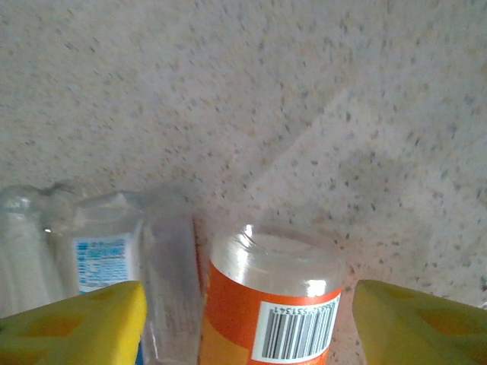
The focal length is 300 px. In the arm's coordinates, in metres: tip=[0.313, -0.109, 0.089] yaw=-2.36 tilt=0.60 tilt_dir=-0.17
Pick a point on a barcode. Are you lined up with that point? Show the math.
Barcode: pixel (294, 332)
Going straight down, the gripper lands at: (262, 284)
Error right in the picture ≈ 0.009 m
Error up in the picture ≈ -0.018 m
Picture right, in the arm's axes = (cos(yaw), sin(yaw)) = (cos(-2.36), sin(-2.36)) = (-0.710, -0.704)
Picture up, in the arm's axes = (-sin(yaw), cos(yaw)) = (0.704, -0.710)
Move = error right × picture right + error up × picture up = 0.009 × (-0.710, -0.704) + (-0.018) × (0.704, -0.710) = (-0.019, 0.006) m
New position = tip + move = (0.313, -0.109) + (-0.019, 0.006) = (0.294, -0.103) m
Distance to move = √((-0.019)² + 0.006²) = 0.01992 m
Lined up (within 0.02 m)? 0.01992 < 0.02, so yes
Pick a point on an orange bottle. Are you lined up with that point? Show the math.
Orange bottle: pixel (270, 305)
Going straight down, the gripper lands at: (262, 284)
Error right in the picture ≈ 0.003 m
Error up in the picture ≈ -0.007 m
Picture right, in the arm's axes = (cos(yaw), sin(yaw)) = (cos(-2.36), sin(-2.36)) = (-0.710, -0.704)
Picture up, in the arm's axes = (-sin(yaw), cos(yaw)) = (0.704, -0.710)
Move = error right × picture right + error up × picture up = 0.003 × (-0.710, -0.704) + (-0.007) × (0.704, -0.710) = (-0.007, 0.003) m
New position = tip + move = (0.313, -0.109) + (-0.007, 0.003) = (0.306, -0.106) m
Distance to move = √((-0.007)² + 0.003²) = 0.008 m
Lined up (within 0.02 m)? 0.008 < 0.02, so yes
